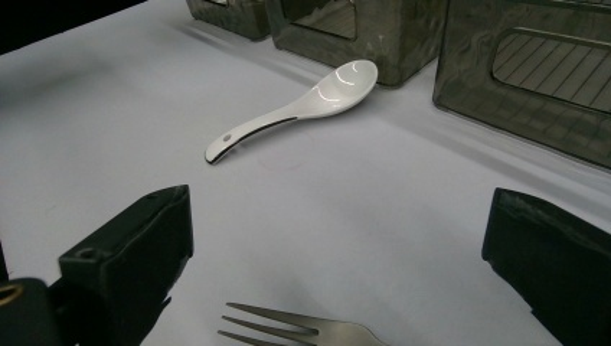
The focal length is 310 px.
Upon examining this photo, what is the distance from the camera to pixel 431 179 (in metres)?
0.177

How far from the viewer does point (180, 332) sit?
14.2 cm

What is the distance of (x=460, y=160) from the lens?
0.600 feet

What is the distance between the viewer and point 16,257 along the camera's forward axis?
18.8cm

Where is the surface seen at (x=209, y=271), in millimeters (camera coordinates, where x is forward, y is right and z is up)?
(161, -49, -51)

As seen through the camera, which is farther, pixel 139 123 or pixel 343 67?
pixel 139 123

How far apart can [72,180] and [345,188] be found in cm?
20.0

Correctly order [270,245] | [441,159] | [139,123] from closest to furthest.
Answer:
[270,245] → [441,159] → [139,123]

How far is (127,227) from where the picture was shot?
0.062 meters

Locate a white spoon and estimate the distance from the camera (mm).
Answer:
[294,110], 227 mm

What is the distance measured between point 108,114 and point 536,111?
33.0cm

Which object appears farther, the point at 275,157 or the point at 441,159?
the point at 275,157

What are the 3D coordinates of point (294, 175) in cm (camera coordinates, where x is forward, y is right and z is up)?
(19.6, -0.6, -0.1)

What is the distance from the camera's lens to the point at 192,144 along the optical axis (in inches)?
9.23

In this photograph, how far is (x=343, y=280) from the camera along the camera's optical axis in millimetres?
146

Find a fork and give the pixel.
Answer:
[306,335]

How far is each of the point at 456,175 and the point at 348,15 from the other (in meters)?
0.245

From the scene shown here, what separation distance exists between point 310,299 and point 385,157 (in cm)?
9.6

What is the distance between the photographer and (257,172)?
0.668ft
